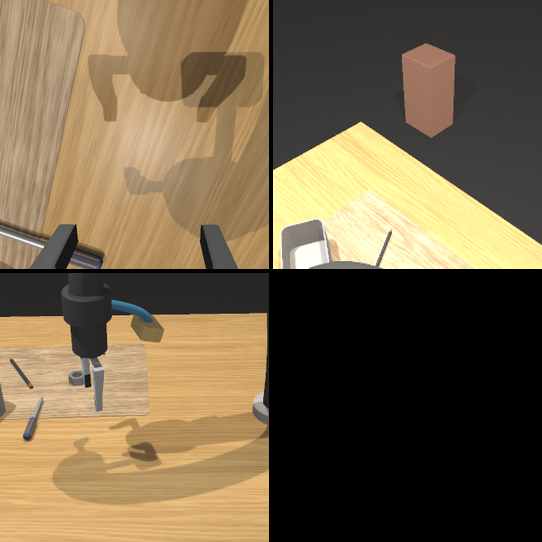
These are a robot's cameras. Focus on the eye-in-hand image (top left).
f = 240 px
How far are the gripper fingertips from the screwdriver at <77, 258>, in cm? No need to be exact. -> 15
